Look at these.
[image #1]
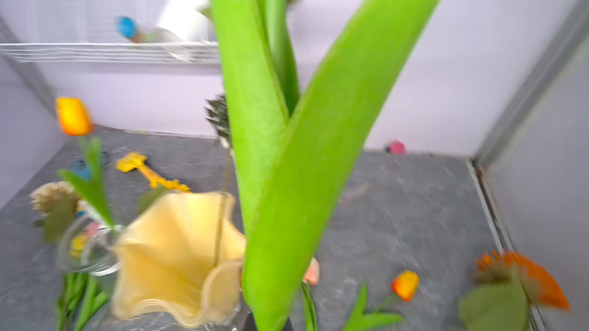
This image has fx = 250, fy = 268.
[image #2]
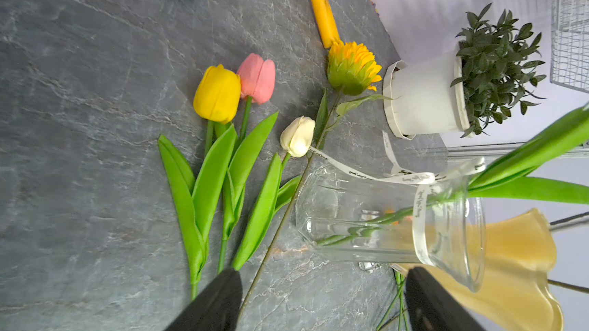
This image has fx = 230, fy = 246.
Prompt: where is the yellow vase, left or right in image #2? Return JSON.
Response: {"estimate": "right"}

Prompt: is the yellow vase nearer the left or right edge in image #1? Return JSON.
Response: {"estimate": "left"}

